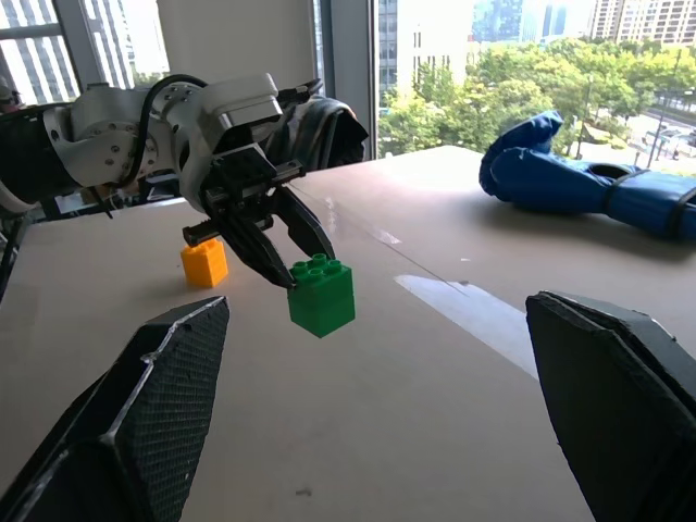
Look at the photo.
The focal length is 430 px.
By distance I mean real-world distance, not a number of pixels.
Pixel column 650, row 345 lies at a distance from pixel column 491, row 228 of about 19 inches.
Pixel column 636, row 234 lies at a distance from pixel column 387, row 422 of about 15 inches.
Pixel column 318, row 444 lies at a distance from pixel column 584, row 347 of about 8 inches.
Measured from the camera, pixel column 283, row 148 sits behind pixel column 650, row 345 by 39 inches.
